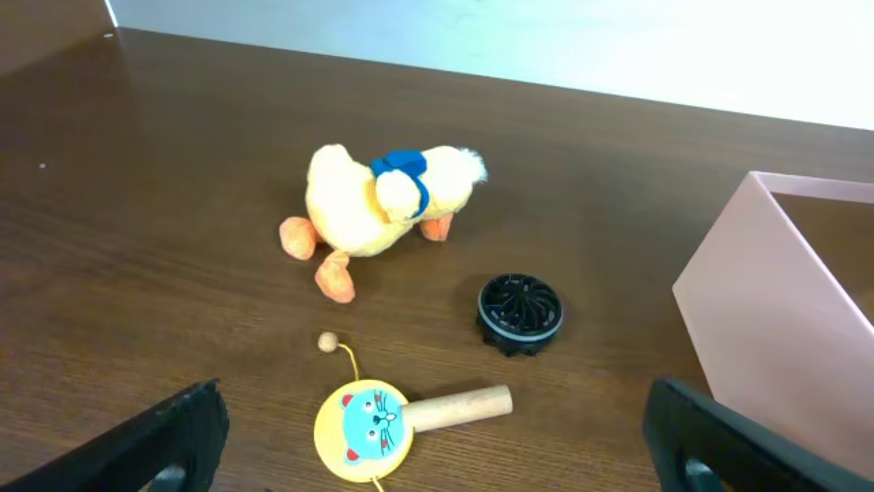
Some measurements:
| tool tip to the rattle @ column 369, row 421 (mm) | 141 |
| fingertip distance (the yellow plush duck @ column 369, row 202) (mm) | 199 |
